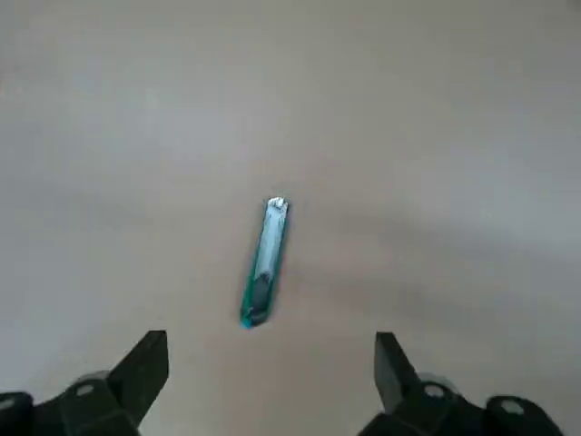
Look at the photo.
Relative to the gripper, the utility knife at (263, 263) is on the left.
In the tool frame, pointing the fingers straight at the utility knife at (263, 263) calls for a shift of 3.2 centimeters left and 3.6 centimeters down.
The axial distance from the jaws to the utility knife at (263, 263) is 27.9 centimeters.
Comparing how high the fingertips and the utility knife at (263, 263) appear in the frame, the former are lower.
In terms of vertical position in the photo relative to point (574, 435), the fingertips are further up.
